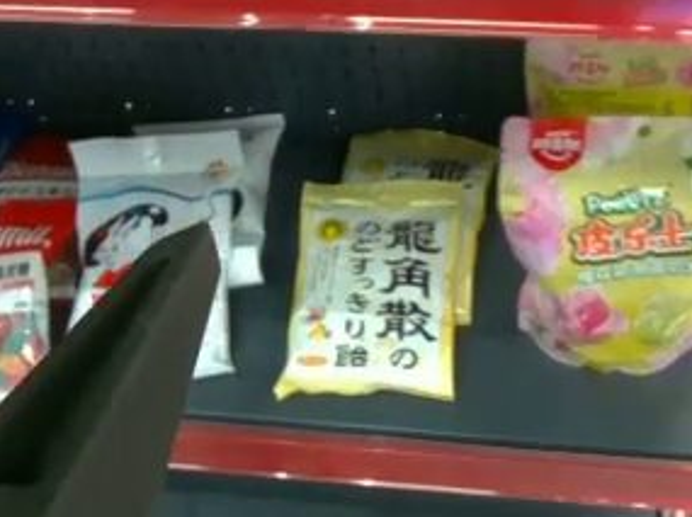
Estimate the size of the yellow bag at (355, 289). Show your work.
True size ≈ 12.6 cm
Edge pixels: (293, 286), (453, 296)
Apparent size = √((453 - 293)² + (296 - 286)²) = 160 px
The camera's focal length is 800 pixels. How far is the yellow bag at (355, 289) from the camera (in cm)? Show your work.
Distance = focal length · true size / apparent size = 800 · 12.6 / 160 = 63.0 cm
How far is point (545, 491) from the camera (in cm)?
59.4
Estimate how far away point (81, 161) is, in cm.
65.6
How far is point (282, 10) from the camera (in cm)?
24.4
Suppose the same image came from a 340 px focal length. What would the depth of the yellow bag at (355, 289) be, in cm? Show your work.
Distance = focal length · true size / apparent size = 340 · 12.6 / 160 = 26.8 cm
